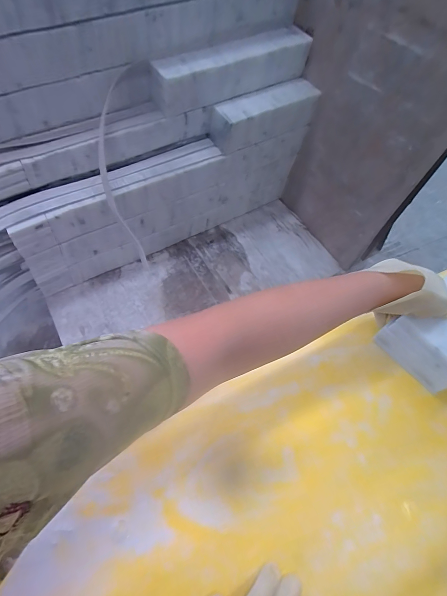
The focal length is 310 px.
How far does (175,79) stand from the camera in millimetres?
832

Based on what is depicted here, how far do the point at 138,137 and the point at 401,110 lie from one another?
2.385 ft

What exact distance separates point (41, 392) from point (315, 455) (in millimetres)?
331

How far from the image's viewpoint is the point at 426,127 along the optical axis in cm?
76.6

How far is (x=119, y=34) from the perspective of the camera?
0.791 metres

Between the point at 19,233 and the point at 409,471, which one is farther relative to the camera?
the point at 19,233

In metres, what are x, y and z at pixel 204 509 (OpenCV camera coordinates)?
(-0.021, 0.242, 0.349)

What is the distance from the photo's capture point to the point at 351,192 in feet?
3.340

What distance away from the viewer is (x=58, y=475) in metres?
0.157

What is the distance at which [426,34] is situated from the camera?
2.308 feet

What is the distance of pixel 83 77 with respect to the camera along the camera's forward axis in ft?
2.651

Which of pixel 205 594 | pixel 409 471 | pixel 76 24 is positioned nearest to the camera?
pixel 205 594

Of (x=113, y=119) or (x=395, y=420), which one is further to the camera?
(x=113, y=119)

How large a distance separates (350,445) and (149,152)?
942mm

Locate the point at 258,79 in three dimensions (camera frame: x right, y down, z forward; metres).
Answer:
(0.106, -0.655, 0.915)

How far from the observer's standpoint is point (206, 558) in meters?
0.328

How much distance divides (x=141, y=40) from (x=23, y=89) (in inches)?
13.04

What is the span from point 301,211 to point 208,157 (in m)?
0.459

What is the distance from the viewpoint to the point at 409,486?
35.8 cm

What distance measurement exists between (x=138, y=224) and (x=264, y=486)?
879 millimetres

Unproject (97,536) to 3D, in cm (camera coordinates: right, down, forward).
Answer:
(-13.9, 26.2, 33.7)

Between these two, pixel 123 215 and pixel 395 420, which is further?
pixel 123 215

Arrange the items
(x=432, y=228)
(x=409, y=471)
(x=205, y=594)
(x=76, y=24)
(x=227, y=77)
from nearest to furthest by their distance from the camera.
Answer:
(x=205, y=594), (x=409, y=471), (x=76, y=24), (x=227, y=77), (x=432, y=228)
